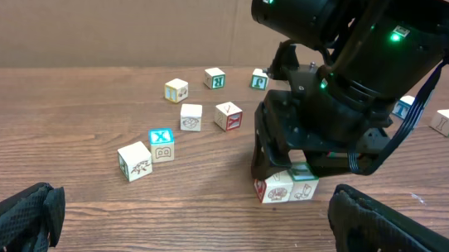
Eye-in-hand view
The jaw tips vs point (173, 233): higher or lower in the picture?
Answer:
Higher
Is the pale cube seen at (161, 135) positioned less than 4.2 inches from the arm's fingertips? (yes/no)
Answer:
No
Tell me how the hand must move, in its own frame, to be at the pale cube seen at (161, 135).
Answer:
Left 1.2 inches; down 4.6 inches; forward 8.7 inches
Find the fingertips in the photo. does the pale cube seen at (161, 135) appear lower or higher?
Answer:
Higher
